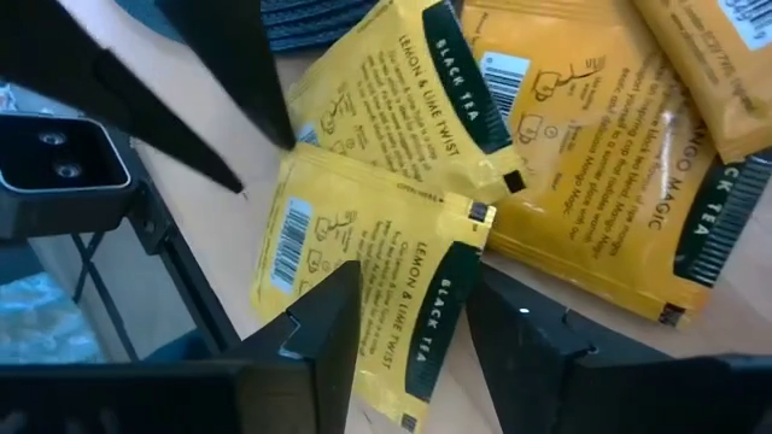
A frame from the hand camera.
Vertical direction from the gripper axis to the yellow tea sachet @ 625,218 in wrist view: up
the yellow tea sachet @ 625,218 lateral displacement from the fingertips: right 42 mm
